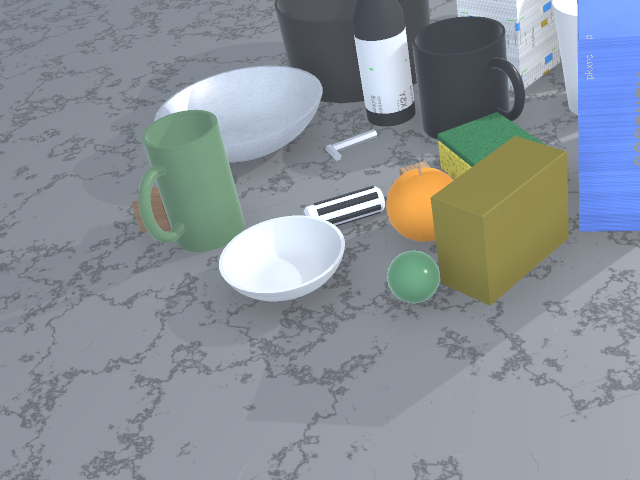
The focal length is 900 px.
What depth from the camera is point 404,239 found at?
754 millimetres

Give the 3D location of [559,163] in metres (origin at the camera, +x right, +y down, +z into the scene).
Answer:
(0.178, -0.057, 0.668)

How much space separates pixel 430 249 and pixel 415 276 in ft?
0.271

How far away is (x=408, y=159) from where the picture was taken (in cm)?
85.9

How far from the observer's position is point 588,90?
64.7 cm

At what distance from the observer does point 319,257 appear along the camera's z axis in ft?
2.441

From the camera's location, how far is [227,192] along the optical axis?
776 millimetres

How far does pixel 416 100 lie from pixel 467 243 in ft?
1.122

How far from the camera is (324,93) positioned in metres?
0.982

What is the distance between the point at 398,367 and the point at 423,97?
13.03 inches

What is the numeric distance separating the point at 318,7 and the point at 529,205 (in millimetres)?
508

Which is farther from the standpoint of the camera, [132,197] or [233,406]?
[132,197]

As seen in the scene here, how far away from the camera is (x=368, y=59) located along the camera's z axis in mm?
881

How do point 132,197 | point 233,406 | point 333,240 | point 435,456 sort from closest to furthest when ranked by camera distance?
point 435,456 < point 233,406 < point 333,240 < point 132,197

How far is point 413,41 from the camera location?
0.855 meters

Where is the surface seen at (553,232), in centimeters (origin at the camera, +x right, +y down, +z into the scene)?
(18.1, -0.6, 69.6)
